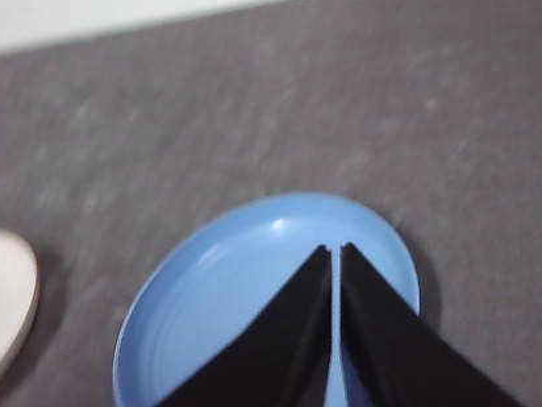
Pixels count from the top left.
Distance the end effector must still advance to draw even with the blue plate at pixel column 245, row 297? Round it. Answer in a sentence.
Depth-wise, along the approach, the blue plate at pixel column 245, row 297 lies in front of the fingers by 24 centimetres.

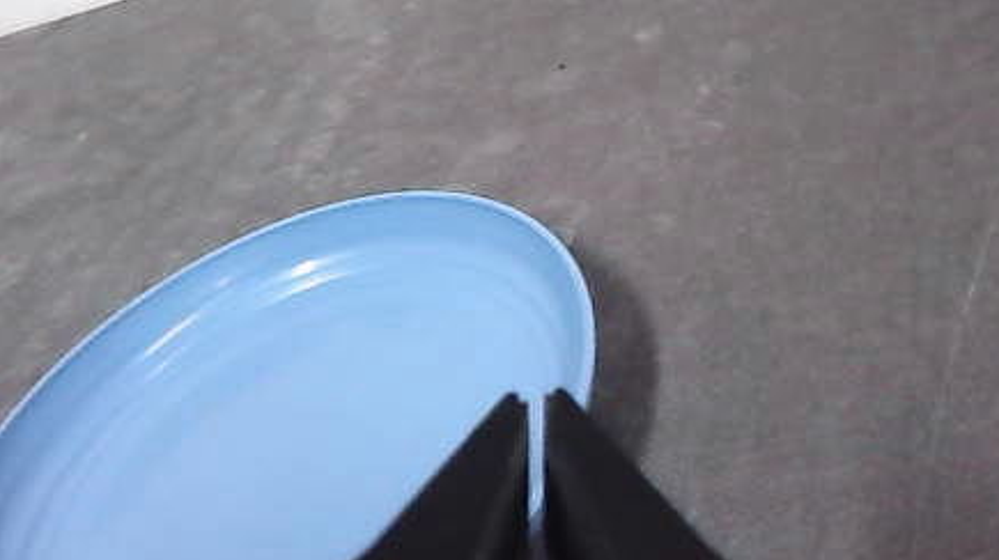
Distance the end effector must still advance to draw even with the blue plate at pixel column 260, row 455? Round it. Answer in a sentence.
Depth-wise, along the approach, the blue plate at pixel column 260, row 455 lies in front of the fingers by 16 centimetres.

